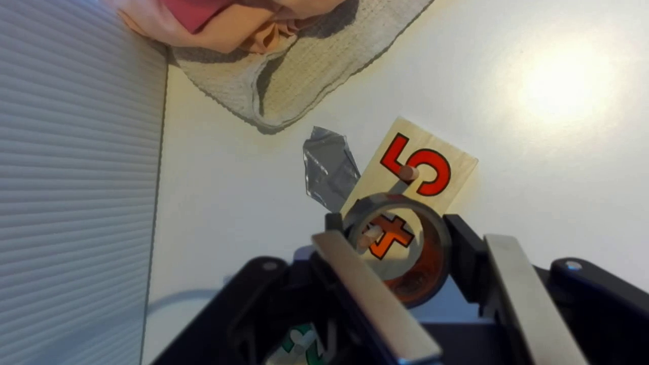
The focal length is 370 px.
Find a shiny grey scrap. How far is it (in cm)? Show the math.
Position in the image: (330, 168)
Edges: (309, 196), (345, 137)
Apparent size = sqrt((345 - 309)^2 + (196 - 137)^2) = 69 px
Real size ≈ 4.6 cm
Distance = focal length * real size / apparent size = 370 * 4.6 / 69 = 24.7 cm
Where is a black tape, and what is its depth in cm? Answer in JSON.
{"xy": [433, 253], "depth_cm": 16.4}
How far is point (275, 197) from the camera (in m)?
0.261
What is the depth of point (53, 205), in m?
0.212
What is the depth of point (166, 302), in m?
0.290
